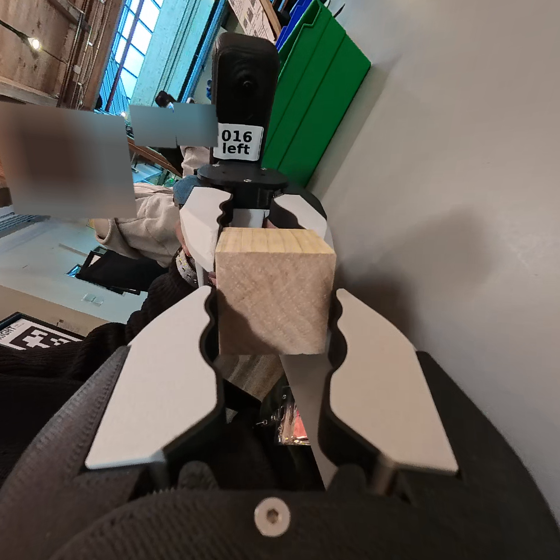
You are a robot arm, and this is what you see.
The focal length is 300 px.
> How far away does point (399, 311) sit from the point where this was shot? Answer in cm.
19.6 cm
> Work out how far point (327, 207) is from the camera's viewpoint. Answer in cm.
36.6 cm
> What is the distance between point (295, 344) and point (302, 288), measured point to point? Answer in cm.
2.7 cm
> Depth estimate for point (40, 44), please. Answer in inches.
168.6 in
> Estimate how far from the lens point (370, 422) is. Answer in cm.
6.8 cm
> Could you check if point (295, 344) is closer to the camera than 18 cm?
yes
